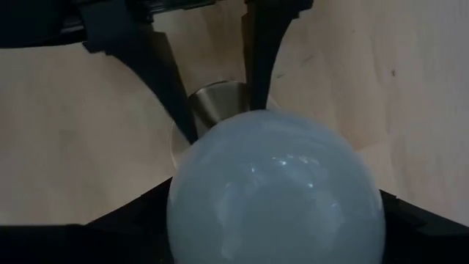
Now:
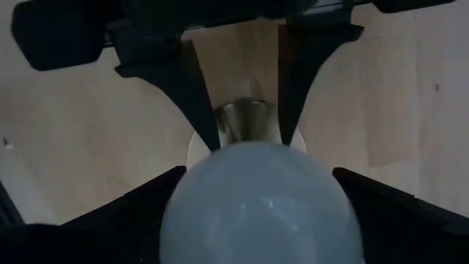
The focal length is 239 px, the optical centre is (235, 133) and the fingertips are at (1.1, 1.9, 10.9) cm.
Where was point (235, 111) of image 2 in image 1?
[208, 95]
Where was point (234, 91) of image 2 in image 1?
[206, 79]
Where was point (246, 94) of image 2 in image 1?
[218, 81]
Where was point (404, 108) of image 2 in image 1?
[368, 95]
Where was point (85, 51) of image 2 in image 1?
[46, 24]
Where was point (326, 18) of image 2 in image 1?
out of view
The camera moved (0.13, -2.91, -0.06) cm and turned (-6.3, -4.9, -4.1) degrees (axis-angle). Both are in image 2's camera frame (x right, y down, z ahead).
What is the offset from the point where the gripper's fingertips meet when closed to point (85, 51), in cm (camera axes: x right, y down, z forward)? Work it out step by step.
In image 1: (46, 24)
Lens distortion: small
Corrected for the turn = (46, 24) rotated by (6.3, 4.9, 4.1) degrees = (76, -14)
Disparity in y = -14 - 51 = -65 px
Pixels from centre = -14 - 133 = -147 px
Depth = (focal length * move down - pixels from centre * move ahead) / disparity = (239 * (-2.91) - (-147) * (-0.06)) / (-65) = (-695.49 - 8.82) / (-65) = -704.31 / (-65) = 10.8 cm
Right of the camera = (x - centre x) * depth / focal length = (85 - 235) * 10.8 / 239 = -6.8 cm
Down from the camera = (y - centre y) * depth / focal length = (51 - 133) * 10.8 / 239 = -3.7 cm
Offset = (right, down, depth) - fingertips = (-6.8, -3.7, 10.8) - (1.1, 1.9, 10.9) = (-7.9, -5.6, -0.1) cm
Between the fingers? no
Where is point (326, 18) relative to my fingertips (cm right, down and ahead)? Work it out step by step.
In image 1: out of view, so can't triangulate
Depth by eye: about 10.7 cm
Right of the camera = (x - centre x) * depth / focal length = (326 - 235) * 10.7 / 239 = 4.1 cm
Down from the camera = (y - centre y) * depth / focal length = (18 - 133) * 10.7 / 239 = -5.1 cm
Offset = (right, down, depth) - fingertips = (4.1, -5.1, 10.7) - (1.1, 1.9, 10.9) = (3.0, -7.0, -0.2) cm
Between the fingers? no
